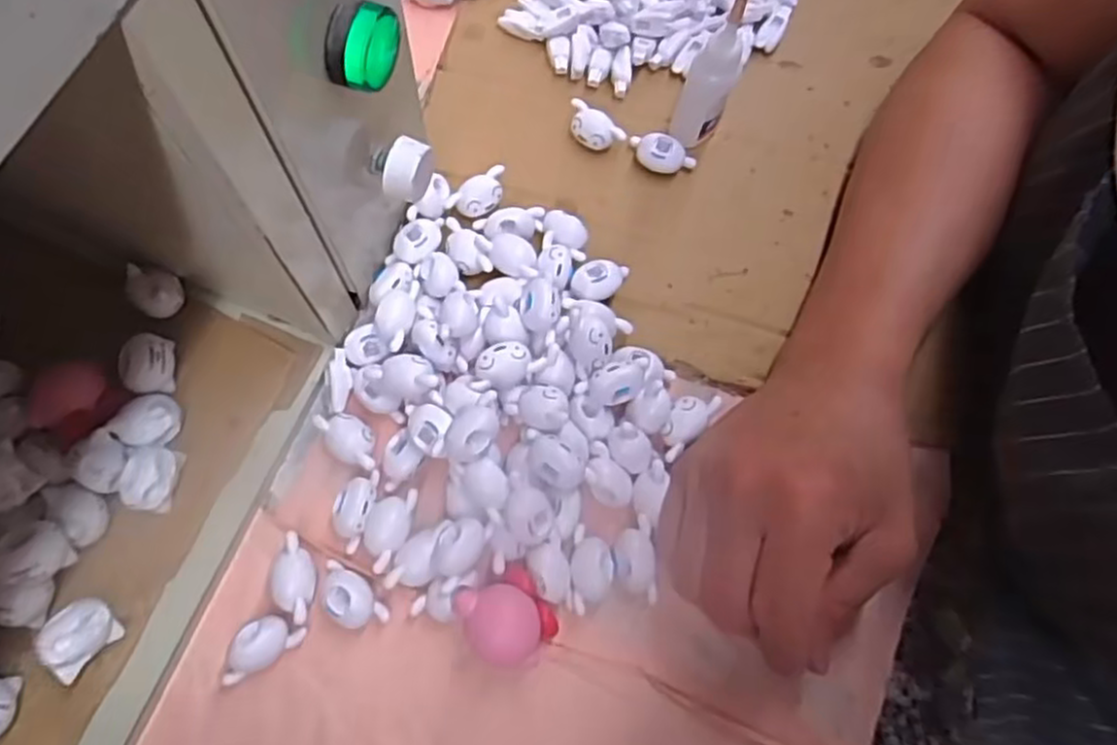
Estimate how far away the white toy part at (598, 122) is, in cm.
38.2
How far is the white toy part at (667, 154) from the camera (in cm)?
37.6
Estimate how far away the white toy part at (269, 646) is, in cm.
29.1
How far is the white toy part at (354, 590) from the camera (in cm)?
29.5
